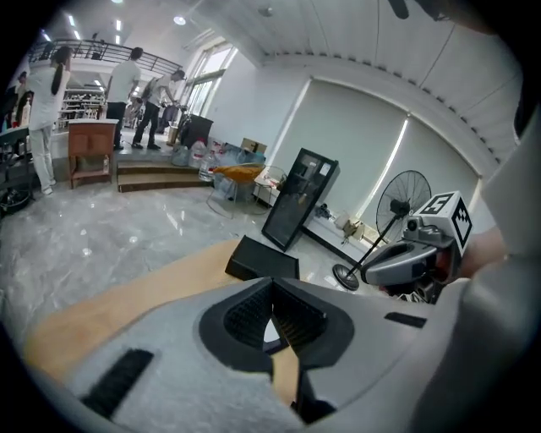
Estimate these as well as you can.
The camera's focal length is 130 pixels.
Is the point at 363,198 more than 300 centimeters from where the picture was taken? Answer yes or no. No.
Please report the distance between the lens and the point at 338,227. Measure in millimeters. Roughly 1732 millimeters from the viewpoint.
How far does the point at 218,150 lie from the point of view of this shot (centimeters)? Roughly 208 centimeters from the viewpoint.
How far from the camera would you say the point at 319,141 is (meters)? That's 1.82 meters.
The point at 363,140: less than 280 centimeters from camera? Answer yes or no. Yes.
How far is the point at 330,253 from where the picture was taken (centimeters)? It's roughly 179 centimeters from the lens.
